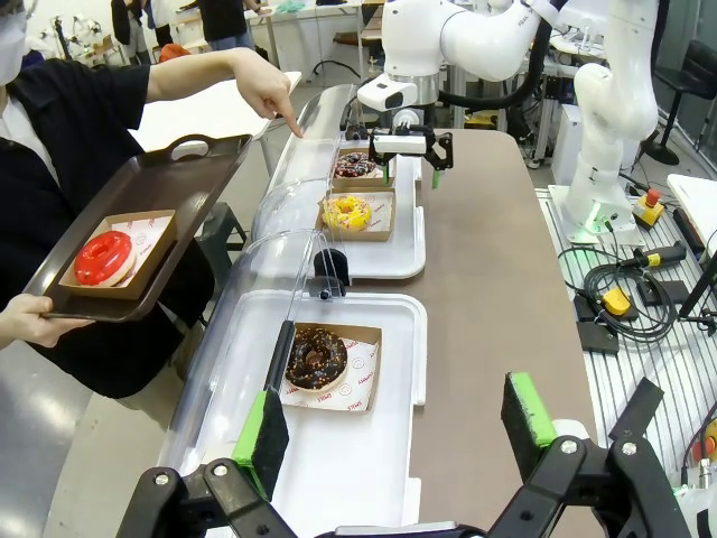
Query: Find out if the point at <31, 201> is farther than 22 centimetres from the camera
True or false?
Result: true
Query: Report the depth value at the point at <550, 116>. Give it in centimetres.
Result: 213.3
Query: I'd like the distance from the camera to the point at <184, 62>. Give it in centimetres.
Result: 56.1
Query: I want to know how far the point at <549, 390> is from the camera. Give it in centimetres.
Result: 51.1
